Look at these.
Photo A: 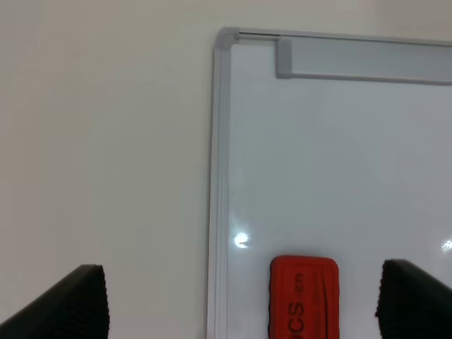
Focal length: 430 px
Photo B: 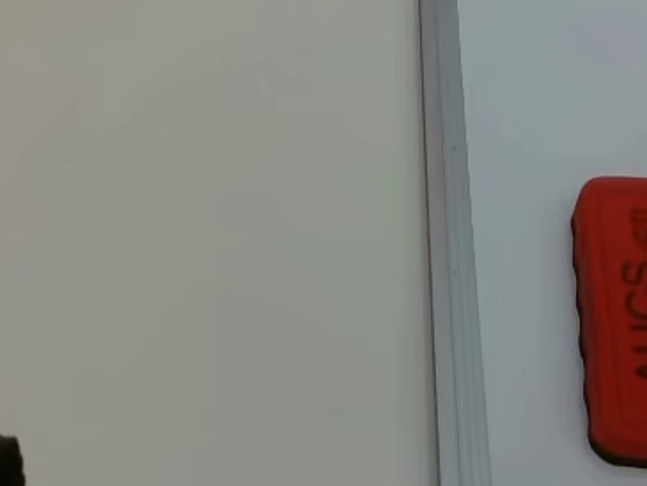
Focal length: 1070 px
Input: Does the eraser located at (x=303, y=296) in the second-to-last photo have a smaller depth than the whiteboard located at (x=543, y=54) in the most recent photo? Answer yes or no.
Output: Yes
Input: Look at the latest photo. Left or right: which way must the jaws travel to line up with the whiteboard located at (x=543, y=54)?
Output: Right
